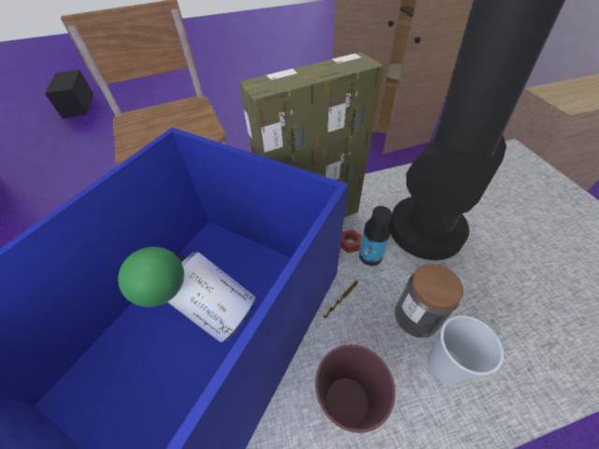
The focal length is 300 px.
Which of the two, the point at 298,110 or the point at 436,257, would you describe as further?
the point at 436,257

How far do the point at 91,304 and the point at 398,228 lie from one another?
1.715 ft

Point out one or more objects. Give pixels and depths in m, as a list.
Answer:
- box (317,118): 0.421 m
- bottle (375,236): 0.487 m
- can (212,298): 0.377 m
- cup (355,388): 0.421 m

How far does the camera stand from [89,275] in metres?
0.426

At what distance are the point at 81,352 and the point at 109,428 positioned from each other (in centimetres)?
12.6

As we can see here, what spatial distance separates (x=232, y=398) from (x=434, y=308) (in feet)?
0.886

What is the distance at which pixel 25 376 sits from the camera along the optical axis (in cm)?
39.4

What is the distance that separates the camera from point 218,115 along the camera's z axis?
2234 millimetres

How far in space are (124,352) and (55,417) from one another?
107mm

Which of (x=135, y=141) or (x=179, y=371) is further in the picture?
(x=135, y=141)

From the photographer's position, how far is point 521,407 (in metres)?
0.403

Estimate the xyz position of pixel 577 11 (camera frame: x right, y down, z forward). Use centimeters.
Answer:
(176.8, -135.2, 189.6)

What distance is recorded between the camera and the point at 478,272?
537 mm

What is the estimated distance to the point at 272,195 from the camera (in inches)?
17.96

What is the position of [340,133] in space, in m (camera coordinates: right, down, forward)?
(0.063, -0.141, 0.460)

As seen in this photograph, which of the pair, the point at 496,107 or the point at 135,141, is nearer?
the point at 496,107

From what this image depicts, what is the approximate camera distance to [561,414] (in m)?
0.396

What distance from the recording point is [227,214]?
569 mm
